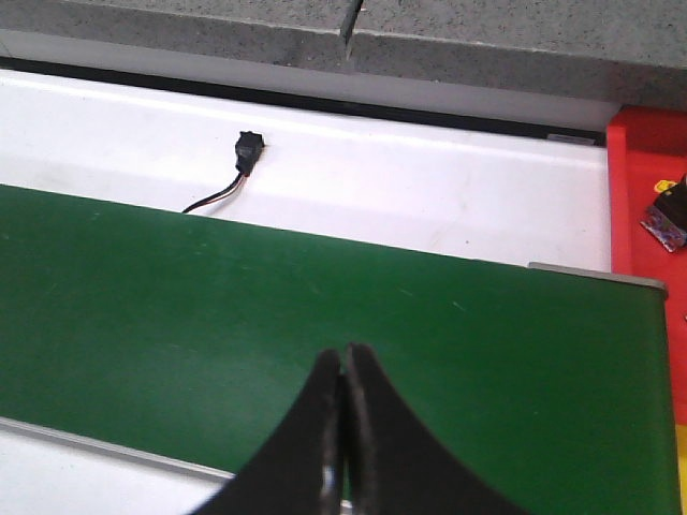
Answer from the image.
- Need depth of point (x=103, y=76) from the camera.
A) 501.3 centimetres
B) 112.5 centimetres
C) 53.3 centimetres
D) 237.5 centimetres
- C
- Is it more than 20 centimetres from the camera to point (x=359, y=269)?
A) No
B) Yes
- B
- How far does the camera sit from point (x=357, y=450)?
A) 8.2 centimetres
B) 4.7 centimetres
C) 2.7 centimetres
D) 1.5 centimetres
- A
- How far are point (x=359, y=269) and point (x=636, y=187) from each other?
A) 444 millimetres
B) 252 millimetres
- B
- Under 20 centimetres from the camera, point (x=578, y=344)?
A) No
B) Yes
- A
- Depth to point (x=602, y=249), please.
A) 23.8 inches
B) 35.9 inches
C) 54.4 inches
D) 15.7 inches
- D
